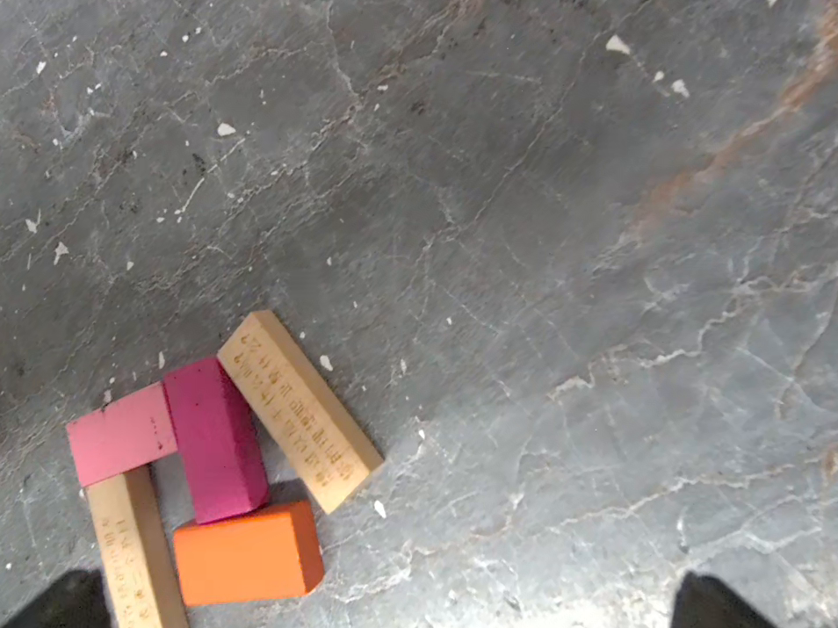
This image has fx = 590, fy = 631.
**Question:** How much jaw opening does the magenta block seen at [205, 400] require? (Unit: mm)
**Answer:** 33

**Question:** What would the tan block seen at [334, 455] measure tip to tip? (Unit: mm)
**Answer:** 75

**Question:** open gripper how much for the tan block seen at [334, 455]? (Unit: mm)
**Answer:** 29

**Question:** distance between the tan block seen at [334, 455] and the orange block seen at [251, 558]? (Unit: mm)
**Answer:** 55

**Question:** Depth estimate for the orange block seen at [251, 558], please. (Unit: mm)
**Answer:** 233

**Question:** camera to the tan block seen at [334, 455] distance pls
(Unit: mm)
**Answer:** 222

